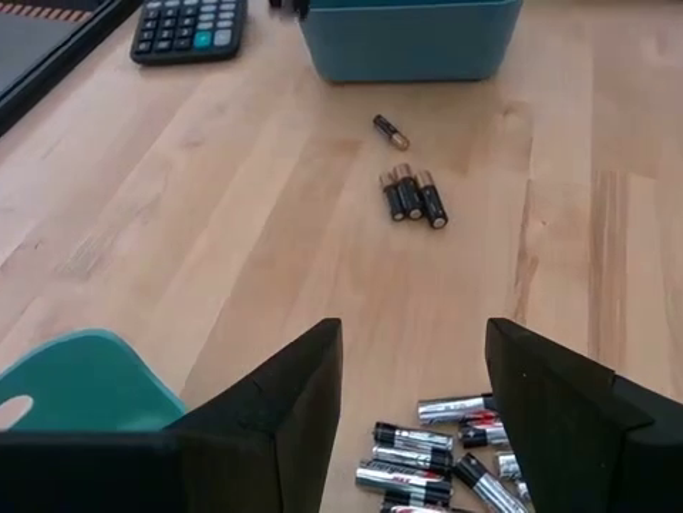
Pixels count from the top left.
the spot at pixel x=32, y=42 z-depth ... 242.2 centimeters
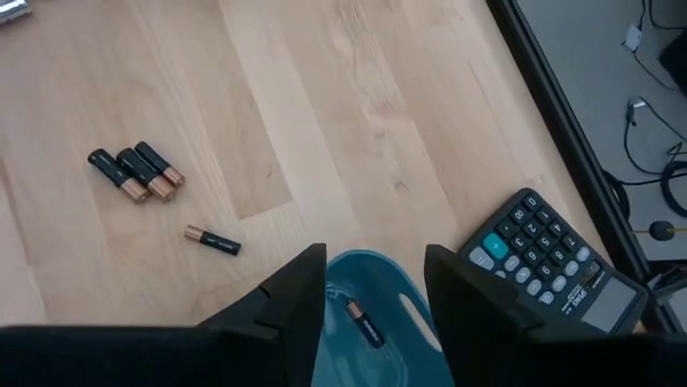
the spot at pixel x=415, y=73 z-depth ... 36.3 centimeters
